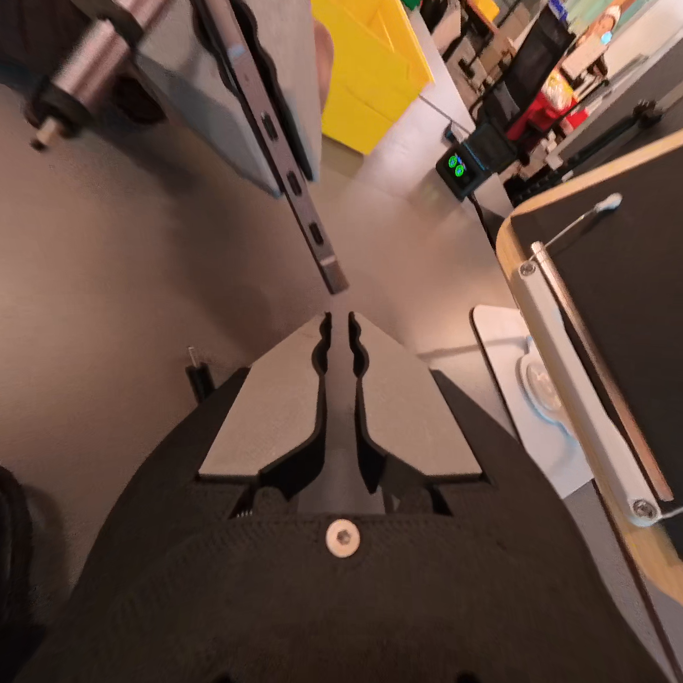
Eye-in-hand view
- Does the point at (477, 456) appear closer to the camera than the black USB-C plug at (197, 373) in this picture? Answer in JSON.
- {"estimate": true}
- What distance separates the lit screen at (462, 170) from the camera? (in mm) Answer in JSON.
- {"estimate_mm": 456}
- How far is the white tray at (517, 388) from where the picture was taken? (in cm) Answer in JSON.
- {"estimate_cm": 33.5}
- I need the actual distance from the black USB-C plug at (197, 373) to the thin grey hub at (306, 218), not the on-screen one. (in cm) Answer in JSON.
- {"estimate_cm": 9.9}
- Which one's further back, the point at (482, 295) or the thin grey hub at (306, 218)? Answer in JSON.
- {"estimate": "point at (482, 295)"}
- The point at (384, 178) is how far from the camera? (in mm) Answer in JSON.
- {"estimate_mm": 376}
